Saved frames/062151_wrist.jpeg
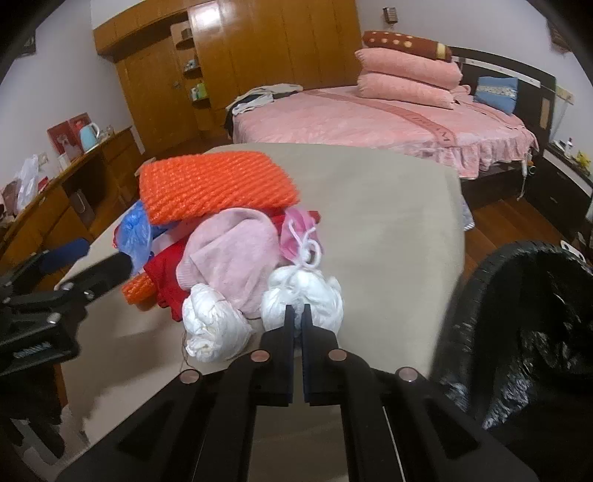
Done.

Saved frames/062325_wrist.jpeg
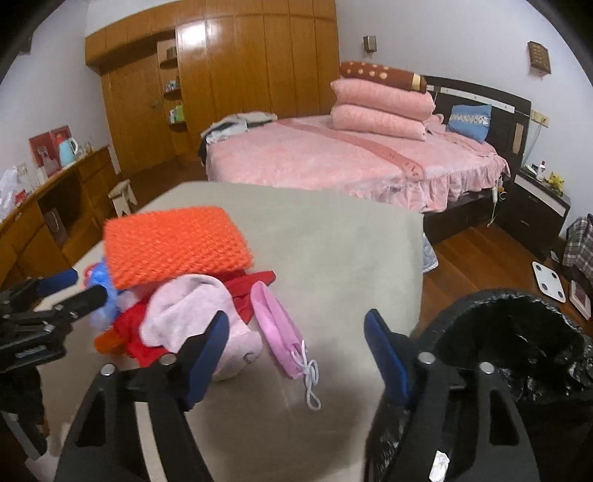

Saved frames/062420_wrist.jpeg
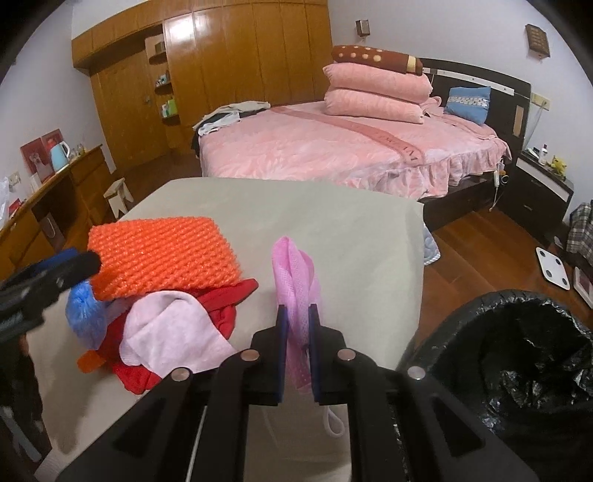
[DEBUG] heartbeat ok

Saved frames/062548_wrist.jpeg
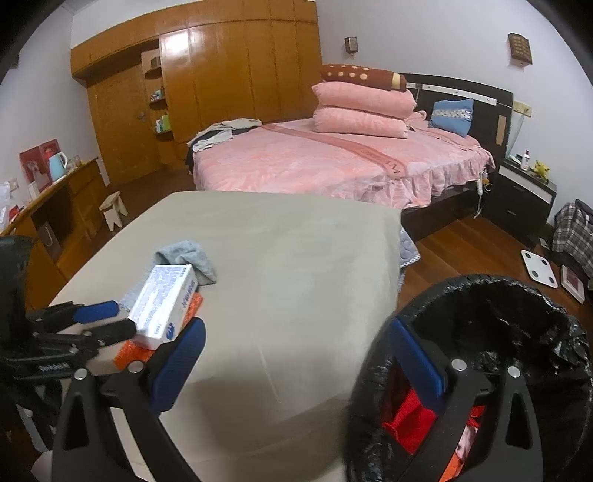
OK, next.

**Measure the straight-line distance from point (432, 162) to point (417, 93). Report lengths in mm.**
The Euclidean distance from point (432, 162) to point (417, 93) measures 1424 mm.

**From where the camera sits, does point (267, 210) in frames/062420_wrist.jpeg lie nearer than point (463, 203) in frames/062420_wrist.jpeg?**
yes

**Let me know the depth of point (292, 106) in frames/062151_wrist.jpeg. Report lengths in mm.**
The camera sees point (292, 106) in frames/062151_wrist.jpeg at a depth of 1038 mm.

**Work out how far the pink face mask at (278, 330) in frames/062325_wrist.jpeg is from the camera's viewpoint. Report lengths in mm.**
The depth of the pink face mask at (278, 330) in frames/062325_wrist.jpeg is 177 mm.

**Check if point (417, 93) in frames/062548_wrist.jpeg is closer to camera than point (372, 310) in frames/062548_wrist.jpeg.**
no

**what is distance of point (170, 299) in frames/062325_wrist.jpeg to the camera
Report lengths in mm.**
Along the camera's viewing axis, point (170, 299) in frames/062325_wrist.jpeg is 177 mm out.

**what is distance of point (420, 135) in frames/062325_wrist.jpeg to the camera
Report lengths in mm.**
Point (420, 135) in frames/062325_wrist.jpeg lies at roughly 1061 mm from the camera.

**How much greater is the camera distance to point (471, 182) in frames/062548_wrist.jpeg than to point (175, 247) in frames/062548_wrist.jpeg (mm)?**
Measured from the camera, point (471, 182) in frames/062548_wrist.jpeg sits behind point (175, 247) in frames/062548_wrist.jpeg by 817 mm.

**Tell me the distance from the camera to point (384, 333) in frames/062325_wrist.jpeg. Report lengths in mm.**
From where the picture was taken, point (384, 333) in frames/062325_wrist.jpeg is about 89 mm away.

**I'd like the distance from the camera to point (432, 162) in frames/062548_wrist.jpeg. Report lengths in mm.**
Judging by eye, point (432, 162) in frames/062548_wrist.jpeg is 888 mm from the camera.

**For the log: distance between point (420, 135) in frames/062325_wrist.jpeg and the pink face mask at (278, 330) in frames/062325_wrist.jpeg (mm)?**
As the crow flies, point (420, 135) in frames/062325_wrist.jpeg to the pink face mask at (278, 330) in frames/062325_wrist.jpeg is 1379 mm.

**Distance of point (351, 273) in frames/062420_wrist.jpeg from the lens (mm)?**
Measured from the camera, point (351, 273) in frames/062420_wrist.jpeg is 239 mm away.

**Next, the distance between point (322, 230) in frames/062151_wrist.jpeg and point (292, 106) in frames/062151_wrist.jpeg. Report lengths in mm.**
The actual distance between point (322, 230) in frames/062151_wrist.jpeg and point (292, 106) in frames/062151_wrist.jpeg is close to 1100 mm.

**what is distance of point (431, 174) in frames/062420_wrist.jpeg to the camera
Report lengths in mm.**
Point (431, 174) in frames/062420_wrist.jpeg appears at a camera distance of 765 mm.

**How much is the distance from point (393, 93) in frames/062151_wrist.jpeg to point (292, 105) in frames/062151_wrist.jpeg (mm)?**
Measured in 3D, the distance from point (393, 93) in frames/062151_wrist.jpeg to point (292, 105) in frames/062151_wrist.jpeg is 583 mm.

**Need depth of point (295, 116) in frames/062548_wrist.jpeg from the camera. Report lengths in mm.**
Along the camera's viewing axis, point (295, 116) in frames/062548_wrist.jpeg is 3036 mm out.

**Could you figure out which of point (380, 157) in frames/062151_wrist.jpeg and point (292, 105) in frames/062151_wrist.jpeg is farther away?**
Looking at point (380, 157) in frames/062151_wrist.jpeg and point (292, 105) in frames/062151_wrist.jpeg, the one further back is point (292, 105) in frames/062151_wrist.jpeg.

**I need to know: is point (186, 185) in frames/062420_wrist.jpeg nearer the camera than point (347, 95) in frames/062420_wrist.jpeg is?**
yes

